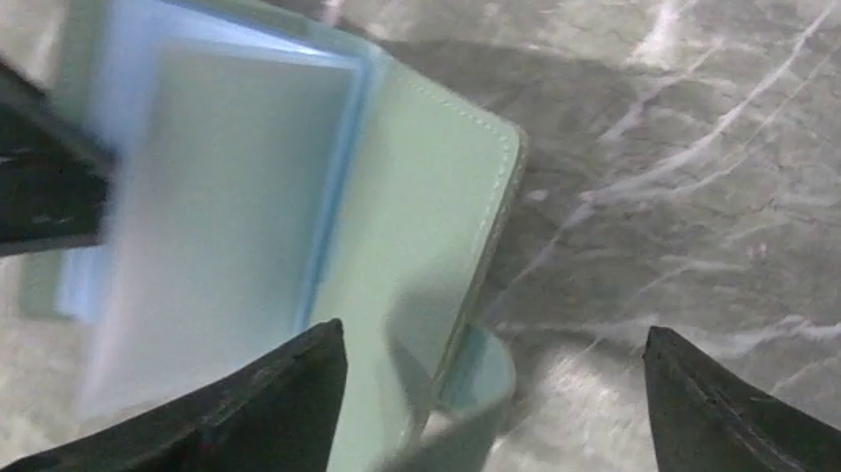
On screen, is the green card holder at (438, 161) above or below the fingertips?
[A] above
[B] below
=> [A] above
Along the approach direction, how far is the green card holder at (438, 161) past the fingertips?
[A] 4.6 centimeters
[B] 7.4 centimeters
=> [A] 4.6 centimeters
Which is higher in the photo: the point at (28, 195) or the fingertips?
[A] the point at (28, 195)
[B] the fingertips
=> [A] the point at (28, 195)
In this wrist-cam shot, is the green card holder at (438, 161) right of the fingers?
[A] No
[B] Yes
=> [A] No
